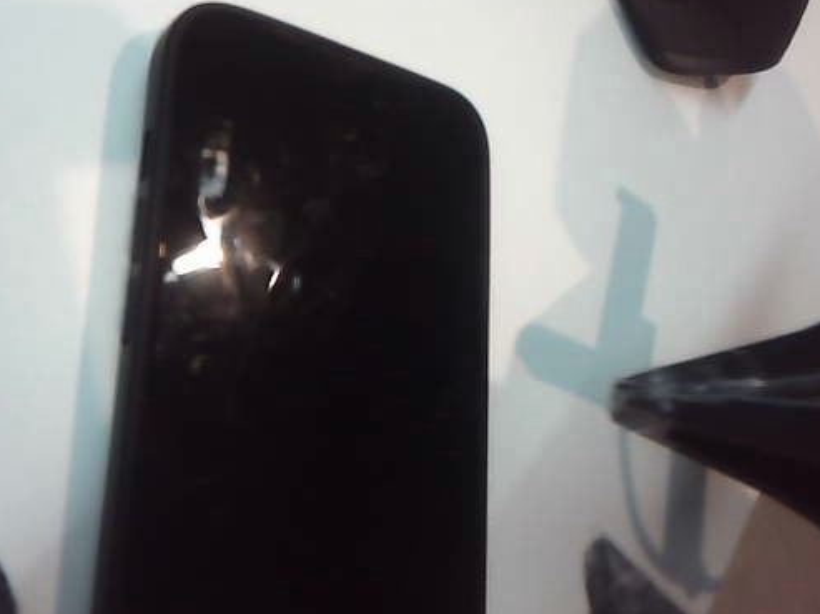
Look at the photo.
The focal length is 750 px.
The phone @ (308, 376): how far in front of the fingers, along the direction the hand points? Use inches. about 2.0 inches
